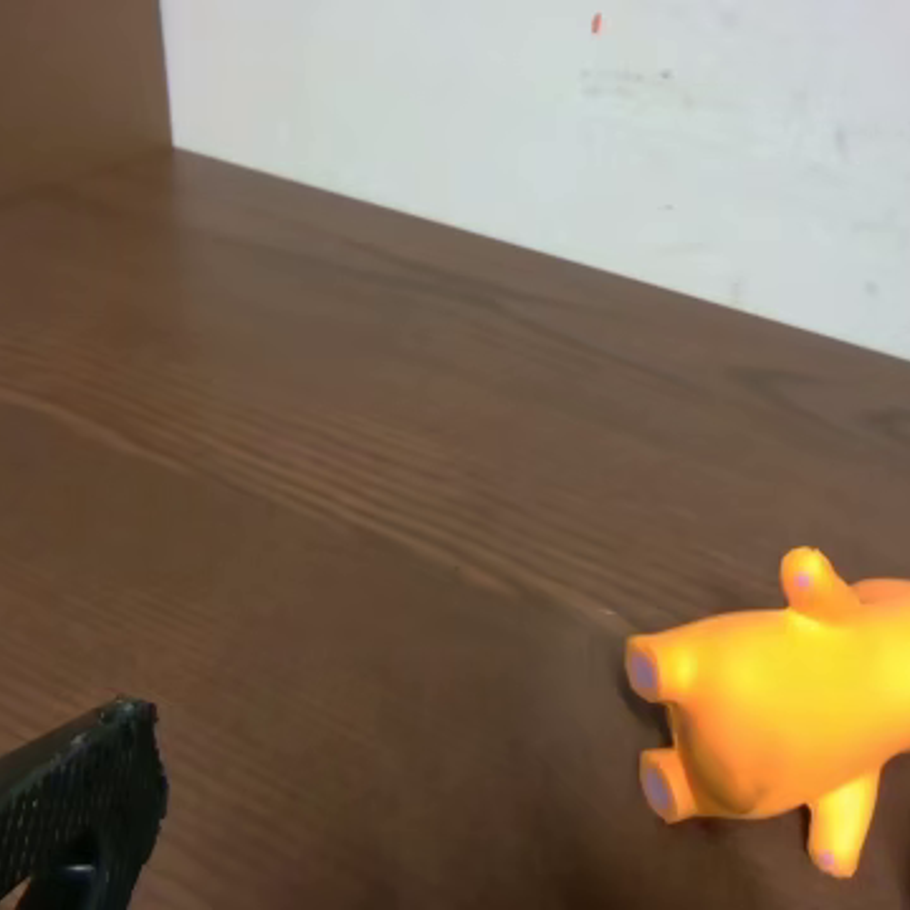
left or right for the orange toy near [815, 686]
right
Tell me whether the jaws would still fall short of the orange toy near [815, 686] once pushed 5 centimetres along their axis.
yes
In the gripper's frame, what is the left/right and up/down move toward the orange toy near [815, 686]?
right by 8.2 centimetres, down by 9.7 centimetres
